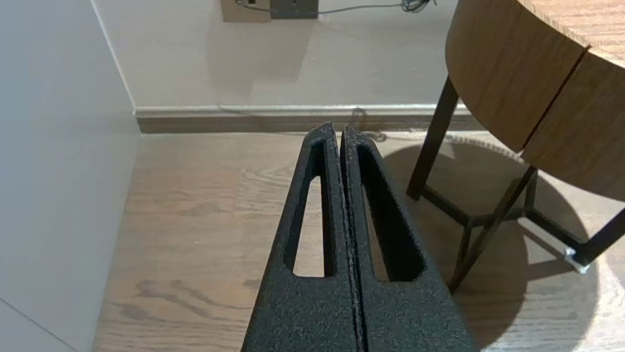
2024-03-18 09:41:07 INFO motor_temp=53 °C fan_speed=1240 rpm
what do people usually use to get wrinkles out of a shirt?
an iron or a steamer

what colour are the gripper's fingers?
the gripper's fingers are black.

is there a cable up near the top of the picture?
yes, there is

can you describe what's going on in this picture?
a gripper with its two fingers together points out over a wood floor towards a pale wall with a baseboard. on the right there's a rounded wooden table on dark legs, casting a shadow on the floor. near the top, a thin cable runs along the wall by a couple of outlet plates.

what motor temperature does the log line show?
the log line shows a motor temperature of 53 °c.

How far is the wood floor near x=187, y=247 from pixel x=571, y=129?
About 0.732 m, straight-line.

Compare the depth of the wood floor near x=187, y=247 and the round bedside table near x=589, y=1; which is closer to the camera?
The round bedside table, it seems.

